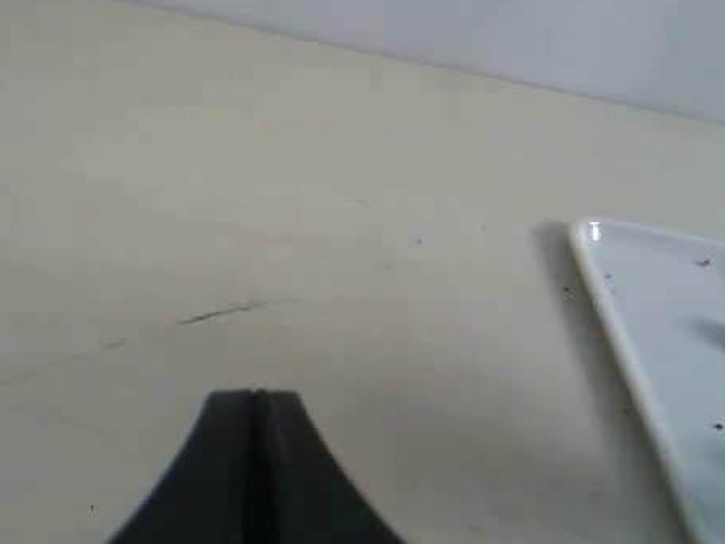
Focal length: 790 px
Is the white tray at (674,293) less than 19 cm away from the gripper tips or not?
nope
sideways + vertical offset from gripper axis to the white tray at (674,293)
25.7 cm to the right, then 13.1 cm down
